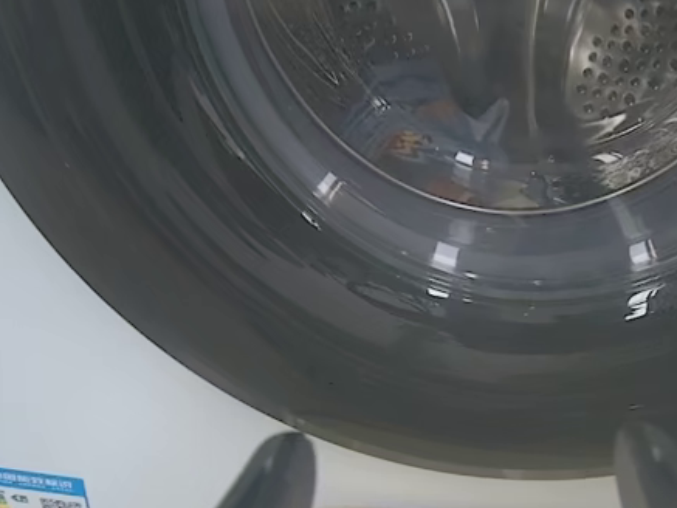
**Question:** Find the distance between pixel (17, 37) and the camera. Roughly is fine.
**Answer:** Around 32 cm

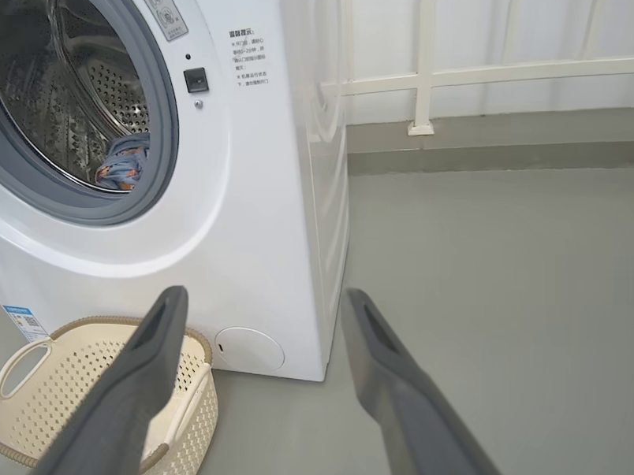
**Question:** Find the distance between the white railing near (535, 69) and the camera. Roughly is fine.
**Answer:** Around 104 cm

